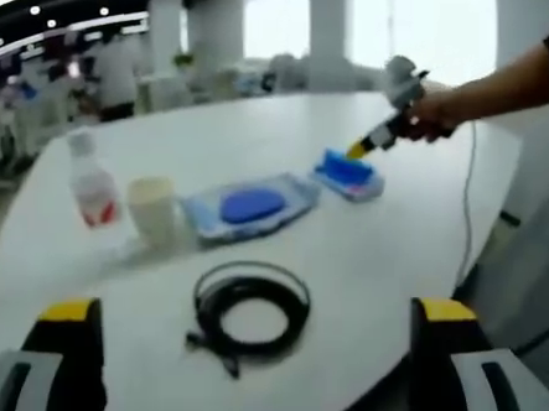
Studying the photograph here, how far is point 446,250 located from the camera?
33.7 cm

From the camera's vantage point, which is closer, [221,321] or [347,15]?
[221,321]

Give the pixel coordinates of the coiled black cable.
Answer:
(249,312)

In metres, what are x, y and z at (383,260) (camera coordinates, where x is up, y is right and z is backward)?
(-0.074, 0.146, -0.326)

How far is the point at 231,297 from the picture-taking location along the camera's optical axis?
0.265 metres

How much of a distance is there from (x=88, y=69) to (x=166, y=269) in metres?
2.803

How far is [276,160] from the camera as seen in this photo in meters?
0.592

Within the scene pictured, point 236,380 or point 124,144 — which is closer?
point 236,380

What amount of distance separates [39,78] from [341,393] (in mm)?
3581

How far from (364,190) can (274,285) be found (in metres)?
0.273

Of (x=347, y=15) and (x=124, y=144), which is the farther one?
(x=347, y=15)

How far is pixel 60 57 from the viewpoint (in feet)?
6.169

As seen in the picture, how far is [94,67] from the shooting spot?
6.157 ft

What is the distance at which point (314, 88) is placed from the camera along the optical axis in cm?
159.8

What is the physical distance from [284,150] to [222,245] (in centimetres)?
37.6

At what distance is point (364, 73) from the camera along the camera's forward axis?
2552 mm

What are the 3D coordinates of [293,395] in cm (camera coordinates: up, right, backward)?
(-16.2, 1.9, -18.1)

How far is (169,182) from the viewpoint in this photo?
328 millimetres
